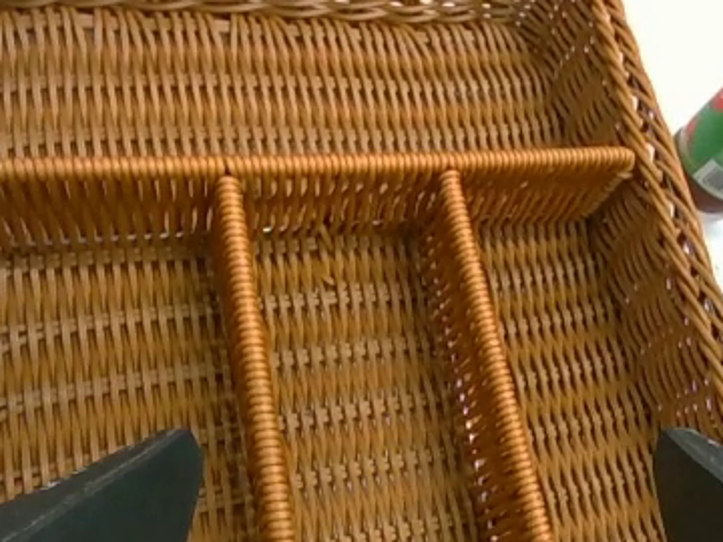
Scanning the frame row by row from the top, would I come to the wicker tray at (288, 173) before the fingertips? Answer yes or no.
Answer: Yes.
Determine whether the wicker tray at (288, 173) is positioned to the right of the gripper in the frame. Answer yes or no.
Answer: No.
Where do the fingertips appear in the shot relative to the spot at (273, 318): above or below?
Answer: Below.
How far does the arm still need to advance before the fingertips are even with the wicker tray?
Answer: 146 mm.
